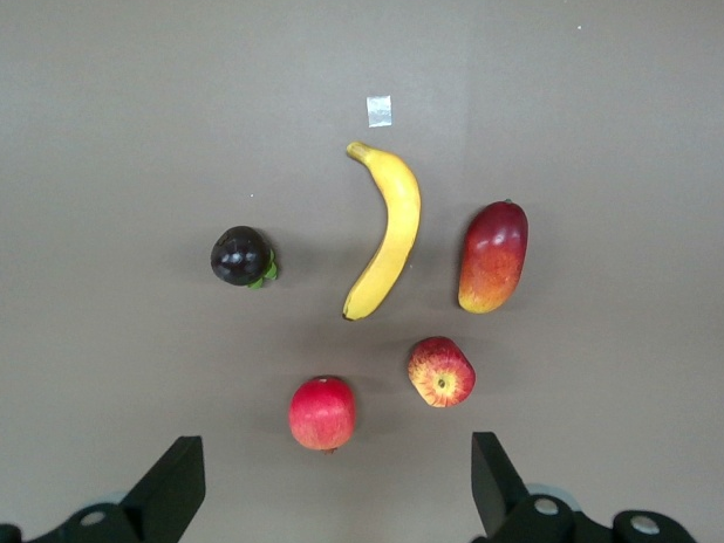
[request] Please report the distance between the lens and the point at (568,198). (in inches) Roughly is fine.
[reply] 19 in
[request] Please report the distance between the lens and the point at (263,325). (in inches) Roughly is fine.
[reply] 21 in
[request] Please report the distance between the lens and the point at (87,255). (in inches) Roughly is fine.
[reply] 20 in
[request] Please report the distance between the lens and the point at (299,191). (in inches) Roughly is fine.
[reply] 19 in
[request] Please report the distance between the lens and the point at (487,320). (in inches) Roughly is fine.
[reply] 20 in
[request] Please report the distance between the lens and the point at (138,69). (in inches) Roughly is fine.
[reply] 18 in
